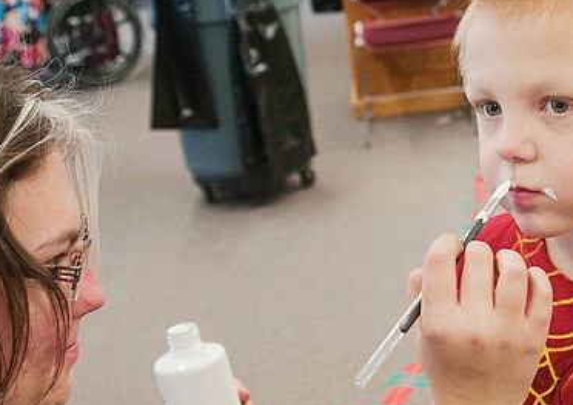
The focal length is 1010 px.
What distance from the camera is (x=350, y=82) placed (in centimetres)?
607

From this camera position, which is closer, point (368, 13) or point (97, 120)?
point (97, 120)

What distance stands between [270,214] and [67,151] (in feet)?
10.6

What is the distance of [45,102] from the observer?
0.83m

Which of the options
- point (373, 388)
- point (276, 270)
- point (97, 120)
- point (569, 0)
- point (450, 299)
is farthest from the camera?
point (276, 270)

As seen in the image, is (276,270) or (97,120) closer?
(97,120)

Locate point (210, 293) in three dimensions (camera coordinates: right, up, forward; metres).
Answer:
(-0.26, -0.31, 3.42)

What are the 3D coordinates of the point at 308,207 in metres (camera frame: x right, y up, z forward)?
(0.09, -0.02, 4.09)

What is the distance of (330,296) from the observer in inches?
128

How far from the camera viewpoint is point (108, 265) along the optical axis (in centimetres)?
381

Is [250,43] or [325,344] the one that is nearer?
[325,344]

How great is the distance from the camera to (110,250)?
3.99 m

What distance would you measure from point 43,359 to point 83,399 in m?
2.14

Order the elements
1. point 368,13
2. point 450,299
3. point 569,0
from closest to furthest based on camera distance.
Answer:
point 450,299
point 569,0
point 368,13

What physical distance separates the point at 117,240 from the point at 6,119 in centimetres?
336

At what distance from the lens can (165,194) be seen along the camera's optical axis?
180 inches

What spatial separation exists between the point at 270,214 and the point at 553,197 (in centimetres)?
321

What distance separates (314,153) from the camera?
4281mm

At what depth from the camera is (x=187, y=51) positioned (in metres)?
3.91

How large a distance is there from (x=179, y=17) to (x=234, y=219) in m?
0.83

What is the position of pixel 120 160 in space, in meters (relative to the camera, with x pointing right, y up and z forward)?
(-0.86, 0.22, 5.25)

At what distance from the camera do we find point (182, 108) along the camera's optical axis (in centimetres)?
397

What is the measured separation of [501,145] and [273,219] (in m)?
3.15
